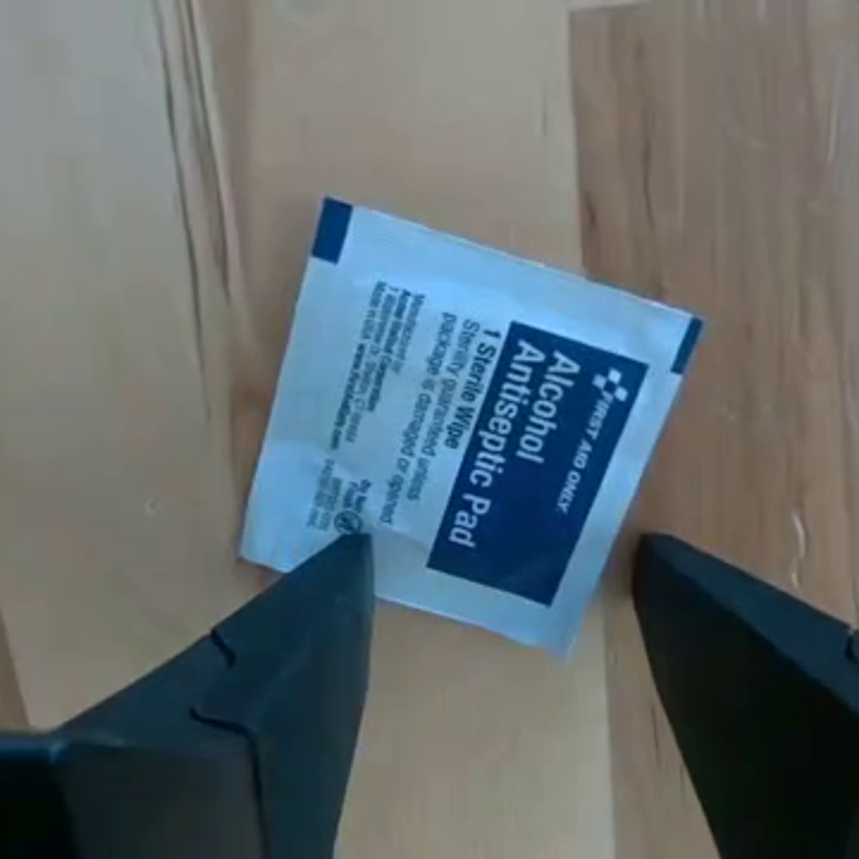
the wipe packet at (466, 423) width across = 0.045m
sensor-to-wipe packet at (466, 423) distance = 0.093m
